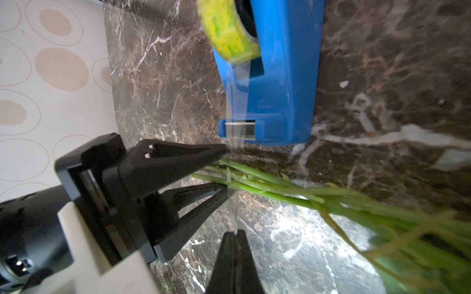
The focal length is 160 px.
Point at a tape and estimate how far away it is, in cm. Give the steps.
Location: (236, 46)
Edge pixels: (209, 39), (240, 21)
Size in pixels = sqrt((240 - 209)**2 + (39 - 21)**2) = 36 px
True size ~ 1.8 cm
Distance = focal length * true size / size in pixels = 160 * 1.8 / 36 = 8.0 cm
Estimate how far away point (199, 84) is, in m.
0.190
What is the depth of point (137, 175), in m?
0.102
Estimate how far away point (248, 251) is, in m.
0.076
